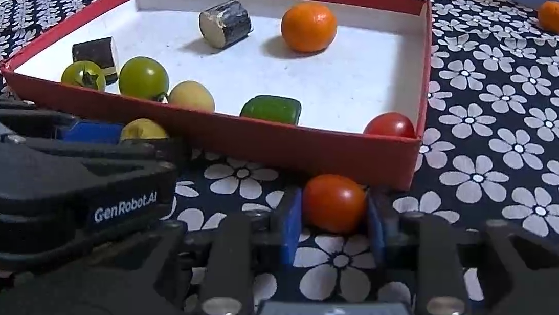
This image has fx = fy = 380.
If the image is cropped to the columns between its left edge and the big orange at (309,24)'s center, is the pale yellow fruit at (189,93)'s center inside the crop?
Yes.
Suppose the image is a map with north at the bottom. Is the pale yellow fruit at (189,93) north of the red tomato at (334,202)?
No.
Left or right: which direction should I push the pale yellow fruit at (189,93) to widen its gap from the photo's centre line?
Left.
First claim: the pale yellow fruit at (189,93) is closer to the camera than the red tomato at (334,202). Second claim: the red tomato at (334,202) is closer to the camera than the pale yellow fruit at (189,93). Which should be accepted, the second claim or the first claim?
The second claim.
